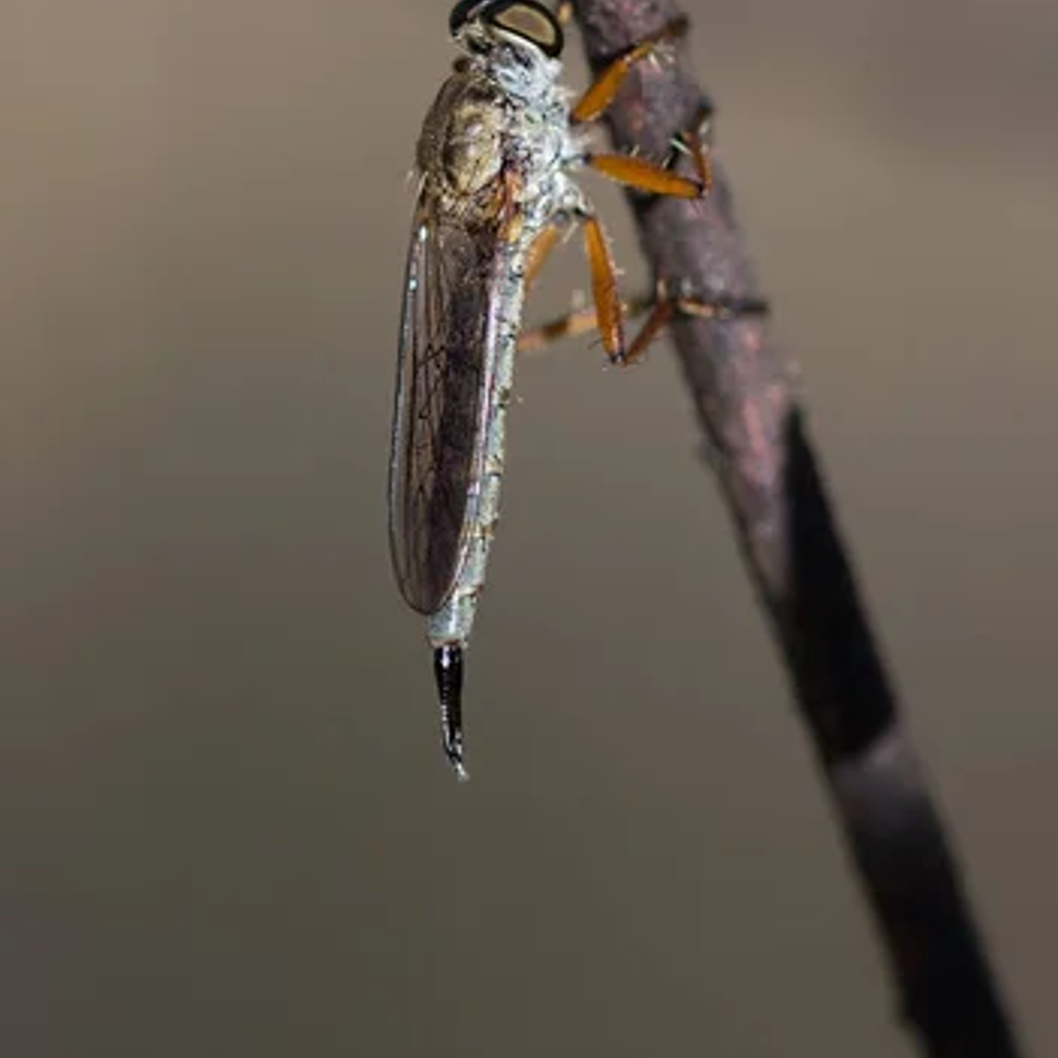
What is the length of the robber fly at its widest or tallest, whichever is longer in centimeters? Tell me briefly.
The estimate for the length of the robber fly is 1.9 centimeters.
Depth to the robber fly, please. Use centimeters. Tell me briefly.
Along the camera's viewing axis, the robber fly is 6.6 centimeters out.
